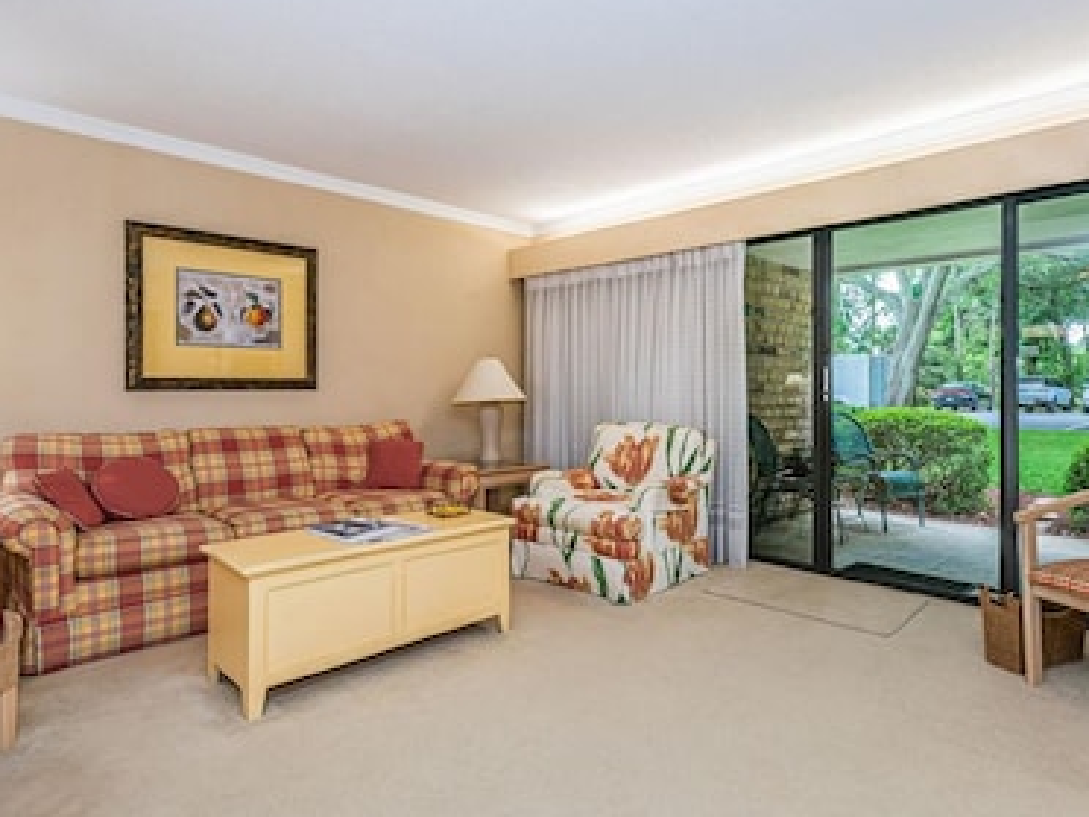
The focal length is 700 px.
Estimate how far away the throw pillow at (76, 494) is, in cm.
317.2
